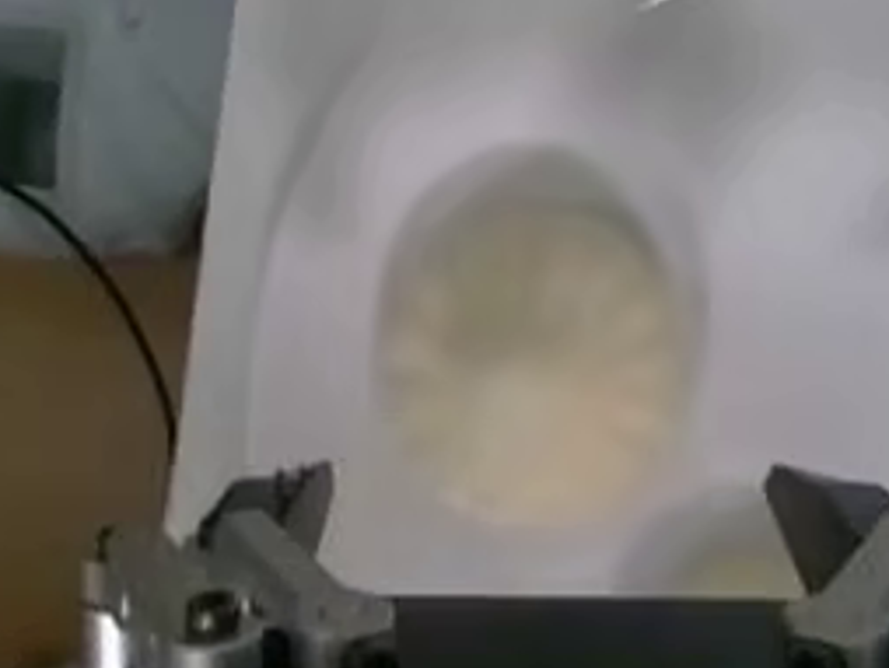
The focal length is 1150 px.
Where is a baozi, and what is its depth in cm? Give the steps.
Position in the image: (540, 347)
Edge pixels: (445, 214), (625, 502)
Size in the image = √((625 − 445)² + (502 − 214)²) = 340 px
Physical size ≈ 9.1 cm
Depth = focal length × physical size ÷ size in the image = 1150 × 9.1 ÷ 340 = 30.8 cm
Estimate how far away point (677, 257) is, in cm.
31.0
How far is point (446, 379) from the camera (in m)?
0.311
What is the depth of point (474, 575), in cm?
30.8
